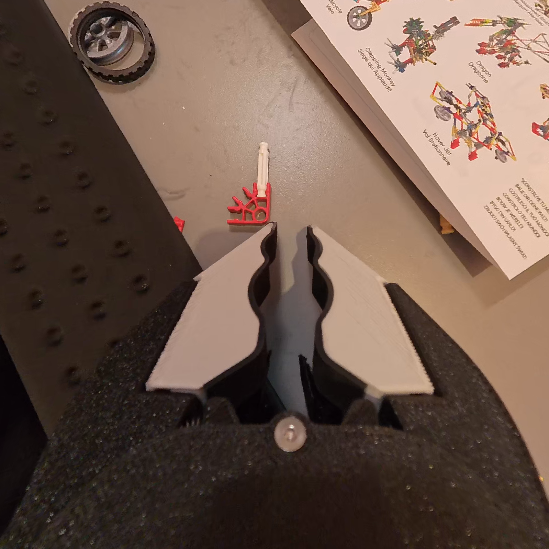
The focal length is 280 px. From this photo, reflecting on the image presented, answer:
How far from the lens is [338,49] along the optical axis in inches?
5.25

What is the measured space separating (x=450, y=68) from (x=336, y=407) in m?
0.186

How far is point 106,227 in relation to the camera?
0.148m

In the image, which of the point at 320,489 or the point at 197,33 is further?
the point at 197,33

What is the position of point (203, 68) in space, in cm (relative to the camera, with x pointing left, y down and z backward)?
(4.4, -13.0, -16.8)

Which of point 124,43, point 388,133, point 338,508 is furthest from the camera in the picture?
point 124,43

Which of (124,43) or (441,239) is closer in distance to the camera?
(441,239)

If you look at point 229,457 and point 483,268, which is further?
point 483,268

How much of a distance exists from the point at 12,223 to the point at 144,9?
0.512 ft

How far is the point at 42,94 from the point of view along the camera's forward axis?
15.7cm

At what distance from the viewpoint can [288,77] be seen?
16.2 cm

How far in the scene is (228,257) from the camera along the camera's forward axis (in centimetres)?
10.8

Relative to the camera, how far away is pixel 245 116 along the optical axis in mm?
164

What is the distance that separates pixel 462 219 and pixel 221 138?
0.458 ft

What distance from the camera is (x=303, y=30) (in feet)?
0.531

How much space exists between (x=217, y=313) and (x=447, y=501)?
6.4 centimetres

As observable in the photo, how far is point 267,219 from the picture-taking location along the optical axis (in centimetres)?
15.3

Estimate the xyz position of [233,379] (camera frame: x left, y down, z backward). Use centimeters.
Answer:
(0.9, 2.5, -6.9)

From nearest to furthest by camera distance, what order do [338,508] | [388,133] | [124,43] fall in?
[338,508] < [388,133] < [124,43]

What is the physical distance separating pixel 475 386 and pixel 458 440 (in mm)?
15

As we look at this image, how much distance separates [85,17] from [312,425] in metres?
0.243

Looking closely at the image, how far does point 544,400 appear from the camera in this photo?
0.136m

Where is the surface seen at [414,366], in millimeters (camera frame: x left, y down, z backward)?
(-35, 22, -67)
